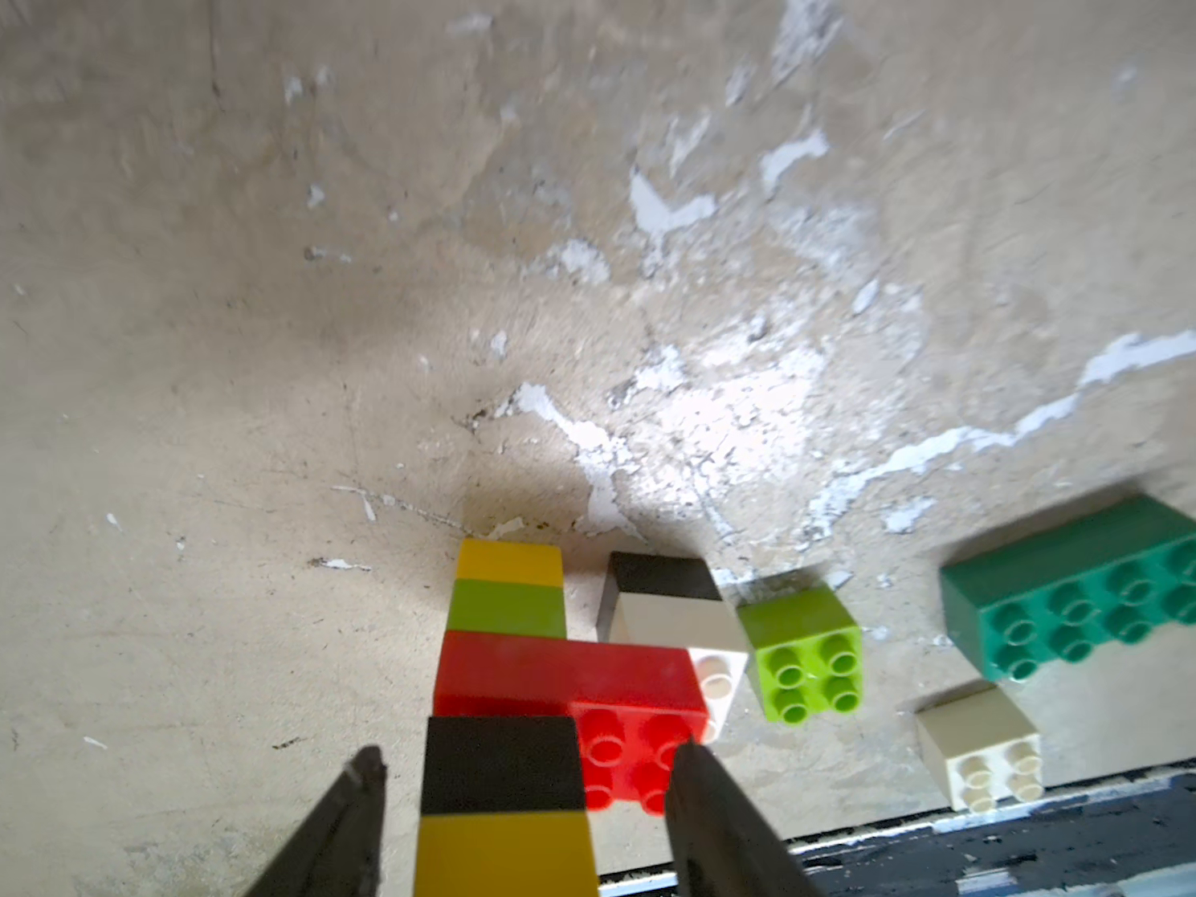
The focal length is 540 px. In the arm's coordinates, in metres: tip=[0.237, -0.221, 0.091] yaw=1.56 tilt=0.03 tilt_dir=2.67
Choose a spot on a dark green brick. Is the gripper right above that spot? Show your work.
Dark green brick: at (1110, 576)
Going straight down, the gripper lands at: (536, 525)
Error right in the picture ≈ 0.169 m
Error up in the picture ≈ -0.008 m
Picture right, in the arm's axes = (cos(yaw), sin(yaw)) = (cos(1.56), sin(1.56)) = (0.011, 1.000)
Picture up, in the arm's axes = (-sin(yaw), cos(yaw)) = (-1.000, 0.011)
Move = error right * picture right + error up * picture up = 0.169 * (0.011, 1.000) + (-0.008) * (-1.000, 0.011) = (0.010, 0.169) m
New position = tip + move = (0.237, -0.221) + (0.010, 0.169) = (0.247, -0.052) m
Length of the move = sqrt(0.010^2 + 0.169^2) = 0.169 m
Lined up (within 0.02 m)? 0.169 >= 0.02, so no
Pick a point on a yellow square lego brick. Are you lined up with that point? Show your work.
Yellow square lego brick: at (505, 891)
Going straight down, the gripper lands at: (536, 525)
Error right in the picture ≈ -0.006 m
Error up in the picture ≈ -0.011 m
Picture right, in the arm's axes = (cos(yaw), sin(yaw)) = (cos(1.56), sin(1.56)) = (0.011, 1.000)
Picture up, in the arm's axes = (-sin(yaw), cos(yaw)) = (-1.000, 0.011)
Move = error right * picture right + error up * picture up = -0.006 * (0.011, 1.000) + (-0.011) * (-1.000, 0.011) = (0.011, -0.006) m
New position = tip + move = (0.237, -0.221) + (0.011, -0.006) = (0.248, -0.227) m
Length of the move = sqrt(0.011^2 + (-0.006)^2) = 0.013 m
Lined up (within 0.02 m)? 0.013 < 0.02, so yes
